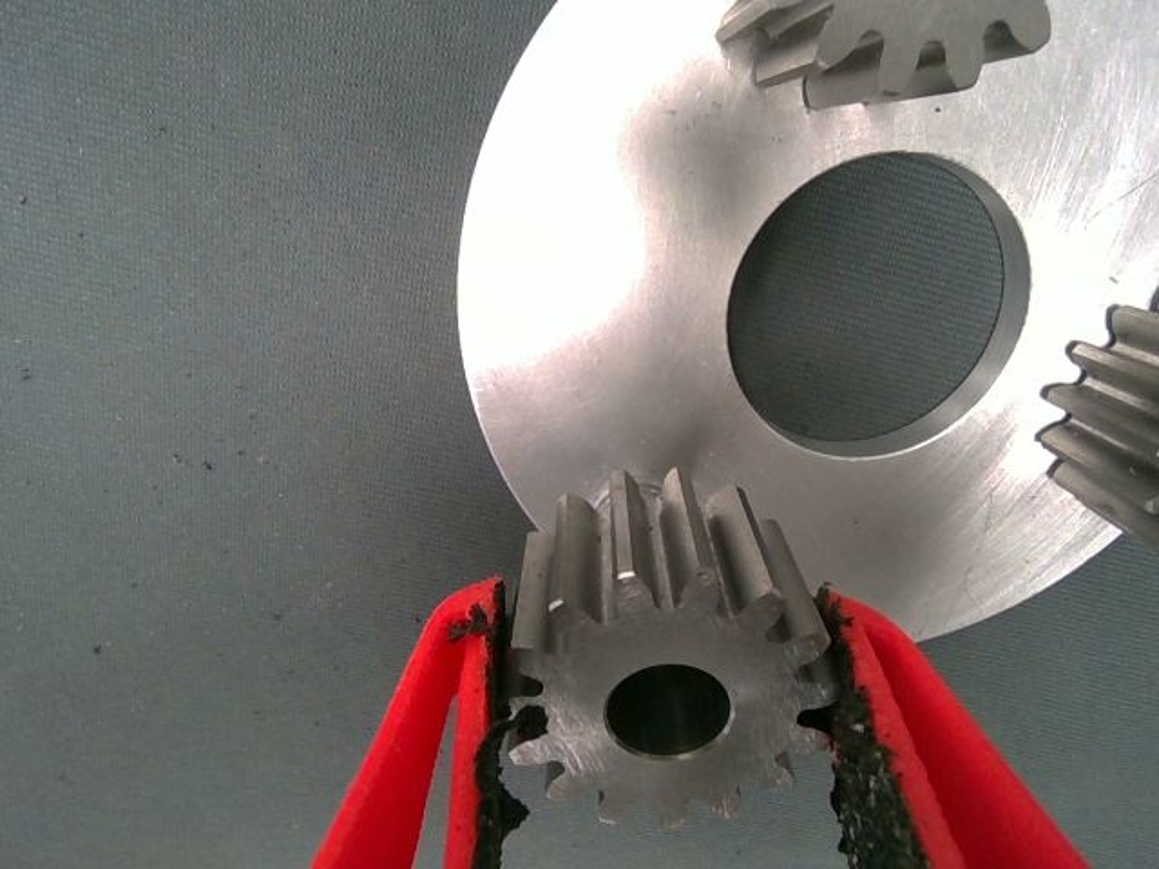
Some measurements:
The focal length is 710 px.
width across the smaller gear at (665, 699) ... 1.4 inches.
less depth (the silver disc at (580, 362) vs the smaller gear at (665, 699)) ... The smaller gear.
